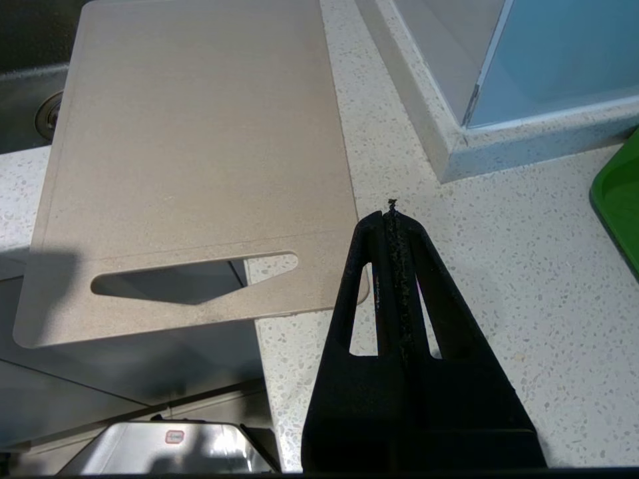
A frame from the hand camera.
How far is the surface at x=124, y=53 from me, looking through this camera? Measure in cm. ~43.7 centimeters.
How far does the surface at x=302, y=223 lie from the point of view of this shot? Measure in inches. ~13.3 inches.
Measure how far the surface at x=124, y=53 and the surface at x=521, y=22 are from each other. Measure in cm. ~36.9 centimeters.
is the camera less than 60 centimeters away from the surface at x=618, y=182 Yes.
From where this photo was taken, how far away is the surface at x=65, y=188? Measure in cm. ~36.4 centimeters.
